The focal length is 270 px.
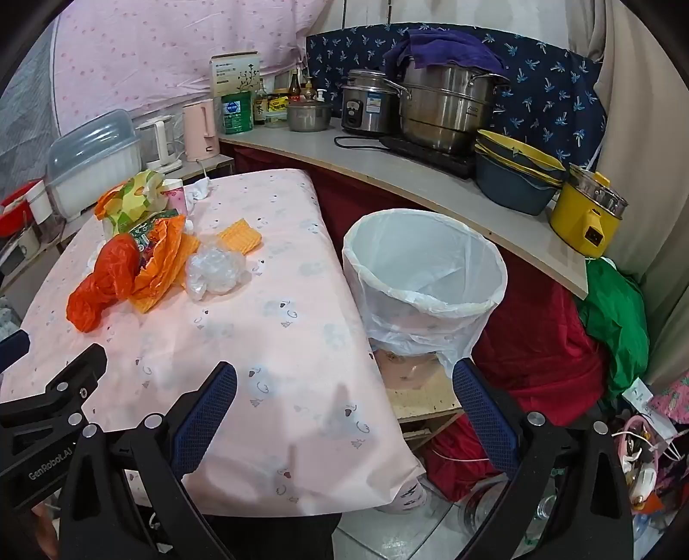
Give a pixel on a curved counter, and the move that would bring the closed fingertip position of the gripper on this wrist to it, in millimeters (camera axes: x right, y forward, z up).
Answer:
(387, 172), offset (92, 435, 304)

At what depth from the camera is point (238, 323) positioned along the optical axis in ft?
0.899

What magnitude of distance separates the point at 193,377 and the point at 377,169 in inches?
21.66

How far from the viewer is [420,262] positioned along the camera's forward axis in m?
0.516

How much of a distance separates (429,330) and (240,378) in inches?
8.79

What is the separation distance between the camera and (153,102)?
67.1 cm

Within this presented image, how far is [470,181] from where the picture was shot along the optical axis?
59.9 centimetres

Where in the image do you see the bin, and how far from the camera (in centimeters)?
[424,267], 51.7 centimeters

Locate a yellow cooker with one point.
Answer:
(585,216)

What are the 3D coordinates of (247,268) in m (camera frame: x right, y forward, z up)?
(-0.133, 0.341, 0.028)

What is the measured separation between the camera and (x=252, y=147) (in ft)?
2.522

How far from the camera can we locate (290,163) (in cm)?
72.6

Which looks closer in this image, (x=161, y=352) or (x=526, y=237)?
(x=161, y=352)

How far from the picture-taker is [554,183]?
409 mm

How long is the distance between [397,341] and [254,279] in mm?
199

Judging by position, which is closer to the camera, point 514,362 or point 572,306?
point 572,306

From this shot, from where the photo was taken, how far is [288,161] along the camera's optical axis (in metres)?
0.729

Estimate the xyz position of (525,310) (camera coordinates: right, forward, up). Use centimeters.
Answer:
(41.1, 51.3, -4.8)

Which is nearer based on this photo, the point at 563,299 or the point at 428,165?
the point at 563,299

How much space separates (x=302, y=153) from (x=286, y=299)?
1.694 feet
